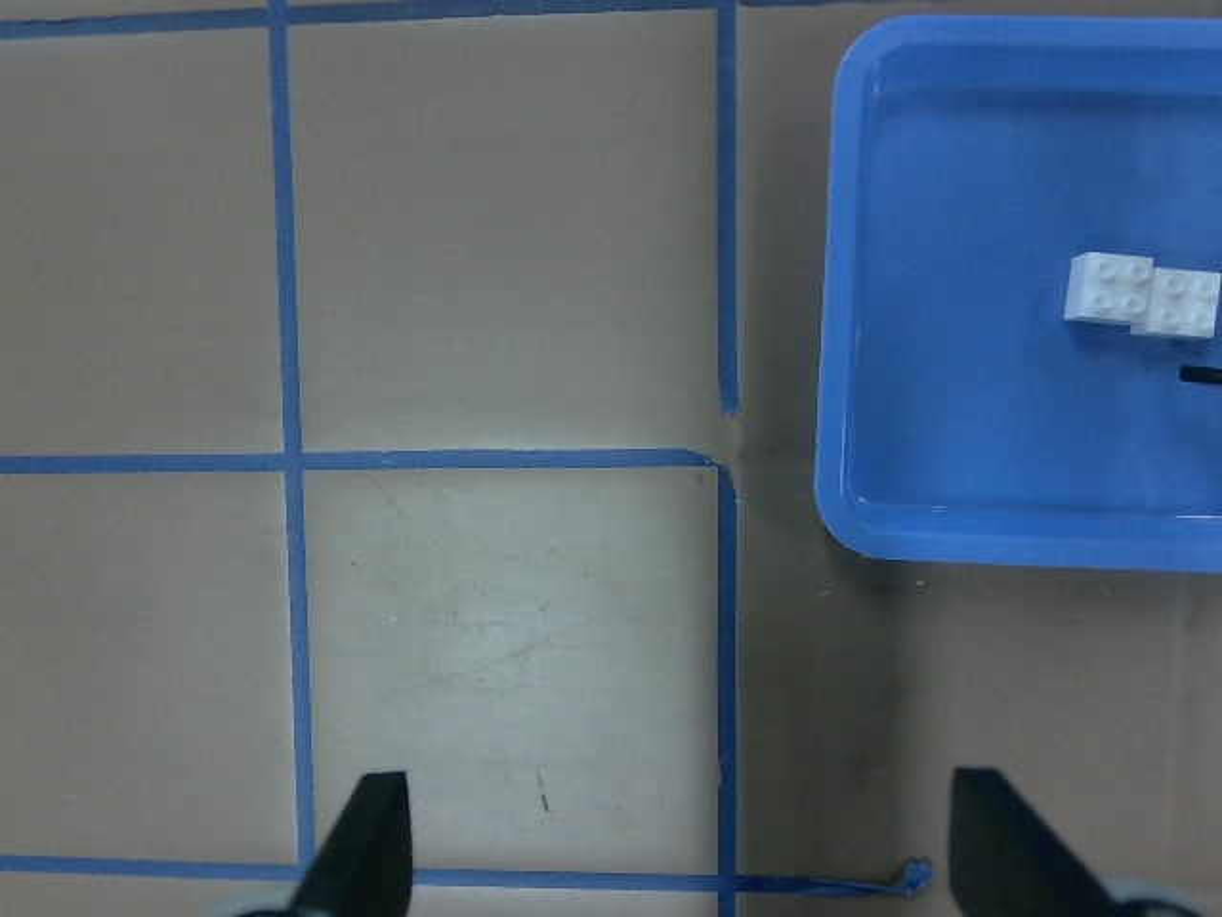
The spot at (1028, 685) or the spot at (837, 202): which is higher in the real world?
the spot at (837, 202)
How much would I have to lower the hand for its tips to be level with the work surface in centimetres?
~32.6 cm
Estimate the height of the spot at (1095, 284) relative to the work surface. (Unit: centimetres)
~2.1 cm
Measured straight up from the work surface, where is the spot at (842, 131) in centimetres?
~3.2 cm
